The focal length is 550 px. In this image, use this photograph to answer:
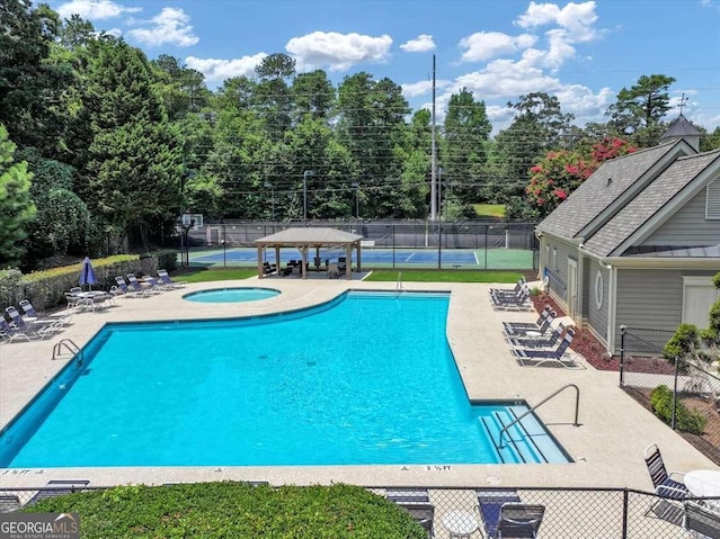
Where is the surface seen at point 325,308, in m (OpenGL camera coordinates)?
(-1.44, -1.62, -22.47)

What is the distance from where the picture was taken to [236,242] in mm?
49198

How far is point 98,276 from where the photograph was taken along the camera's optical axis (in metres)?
24.5

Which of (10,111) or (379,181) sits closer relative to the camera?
(10,111)

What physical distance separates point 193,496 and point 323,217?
59.9m

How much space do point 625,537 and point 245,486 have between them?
410 cm

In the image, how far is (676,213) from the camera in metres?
13.7

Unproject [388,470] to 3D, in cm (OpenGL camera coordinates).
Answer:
(42, -303, -820)

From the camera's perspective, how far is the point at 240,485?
560 centimetres

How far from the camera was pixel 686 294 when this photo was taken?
45.0 ft

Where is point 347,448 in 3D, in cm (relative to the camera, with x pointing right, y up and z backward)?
(-23, -327, -997)

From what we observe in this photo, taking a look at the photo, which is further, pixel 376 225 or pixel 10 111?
pixel 376 225

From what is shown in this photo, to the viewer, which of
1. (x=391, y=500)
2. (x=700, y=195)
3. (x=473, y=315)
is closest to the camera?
(x=391, y=500)

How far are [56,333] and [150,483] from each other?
1166 cm

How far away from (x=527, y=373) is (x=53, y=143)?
2949 centimetres

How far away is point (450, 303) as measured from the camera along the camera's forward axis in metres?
22.1

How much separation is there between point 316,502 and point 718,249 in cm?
1280

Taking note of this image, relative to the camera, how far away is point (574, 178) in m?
37.6

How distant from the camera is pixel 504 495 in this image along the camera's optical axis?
21.8 ft

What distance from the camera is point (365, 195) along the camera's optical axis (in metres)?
69.1

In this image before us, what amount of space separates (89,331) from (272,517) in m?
15.2

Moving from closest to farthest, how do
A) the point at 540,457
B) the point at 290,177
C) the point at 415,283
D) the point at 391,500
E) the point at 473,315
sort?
the point at 391,500, the point at 540,457, the point at 473,315, the point at 415,283, the point at 290,177

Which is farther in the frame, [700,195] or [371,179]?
[371,179]
